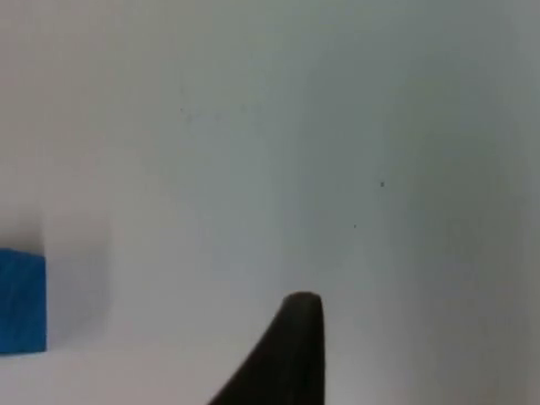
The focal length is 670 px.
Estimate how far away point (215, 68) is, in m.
0.388
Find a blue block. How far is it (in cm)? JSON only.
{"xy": [21, 300], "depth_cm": 33.1}
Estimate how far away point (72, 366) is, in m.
0.348
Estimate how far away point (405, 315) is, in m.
0.348
